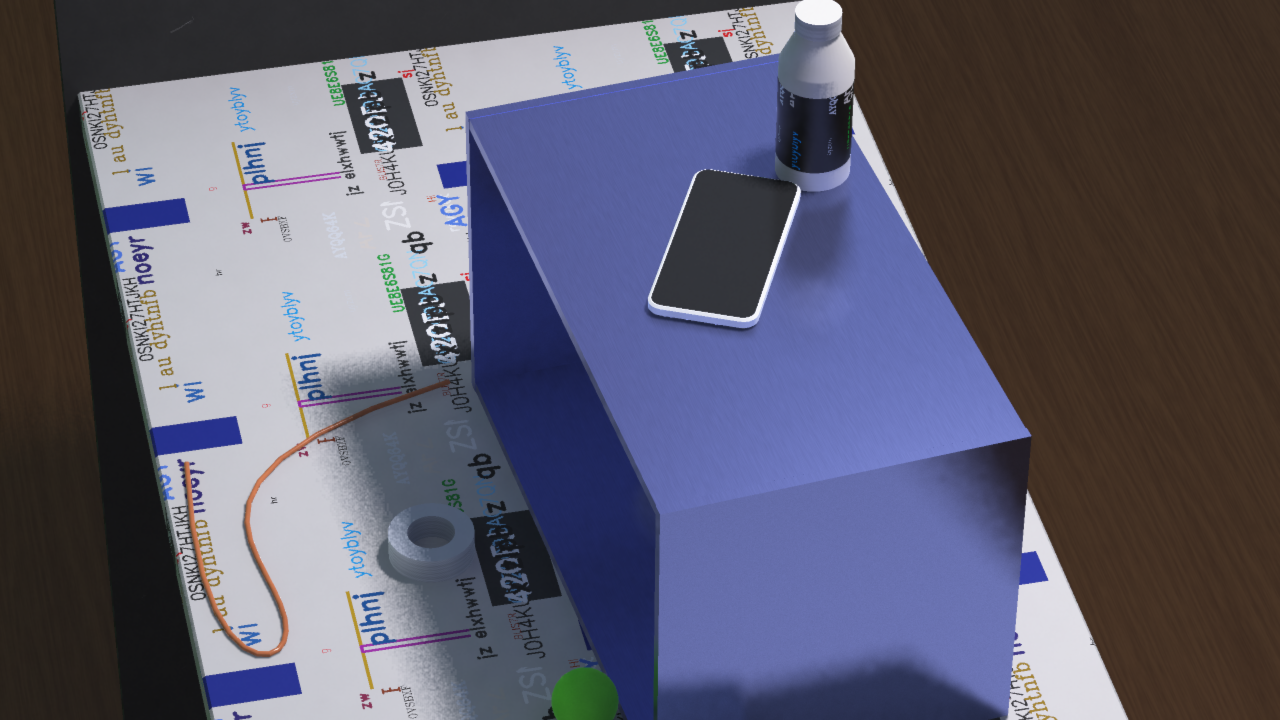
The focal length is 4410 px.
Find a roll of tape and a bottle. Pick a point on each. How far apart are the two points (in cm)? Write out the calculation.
Roll of tape: at (431, 558), depth ≈ 291.9 cm
Bottle: at (815, 100), depth ≈ 282.0 cm
Difference in the image plane ≈ 38.8 cm
Depth difference = 291.9 − 282.0 = 9.9 cm
Total distance = √(difference in the image plane² + depth difference²) = √(38.8² + 9.9²) = 40.0 cm
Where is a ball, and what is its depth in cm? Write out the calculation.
Pixel: (585, 696)
Opposite edges: (552, 693), (617, 693)
Size in pixels = 617 − 552 = 65 px
Real size ≈ 4.1 cm
Depth = focal length × real size / size in pixels = 4410 × 4.1 / 65 = 278.2 cm
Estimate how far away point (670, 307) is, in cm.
276.4
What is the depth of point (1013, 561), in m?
2.748
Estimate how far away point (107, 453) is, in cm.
357.5
